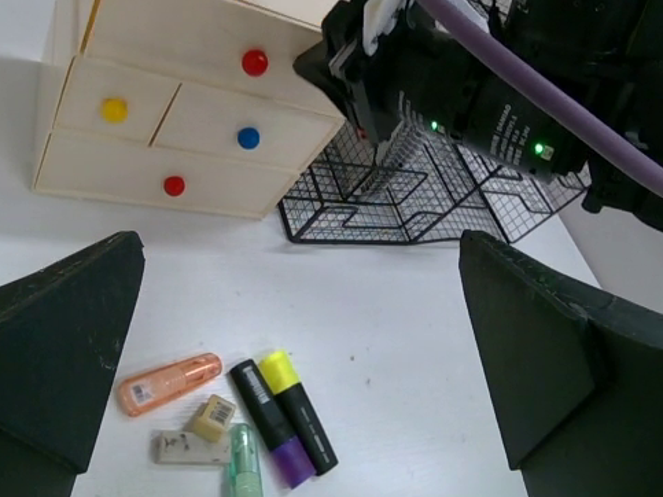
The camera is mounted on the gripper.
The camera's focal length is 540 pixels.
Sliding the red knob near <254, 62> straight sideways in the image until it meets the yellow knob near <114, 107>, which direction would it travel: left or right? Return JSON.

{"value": "left"}

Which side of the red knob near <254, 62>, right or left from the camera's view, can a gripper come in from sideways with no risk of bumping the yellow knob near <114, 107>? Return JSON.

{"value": "right"}

